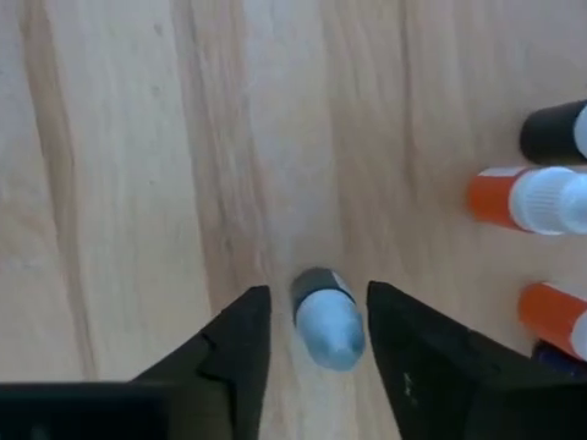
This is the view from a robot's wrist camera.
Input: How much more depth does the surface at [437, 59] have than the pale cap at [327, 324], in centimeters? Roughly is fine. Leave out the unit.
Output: 3
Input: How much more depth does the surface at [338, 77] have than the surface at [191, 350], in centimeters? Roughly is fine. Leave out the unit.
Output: 5
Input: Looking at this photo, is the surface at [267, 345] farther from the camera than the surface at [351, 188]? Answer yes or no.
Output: no
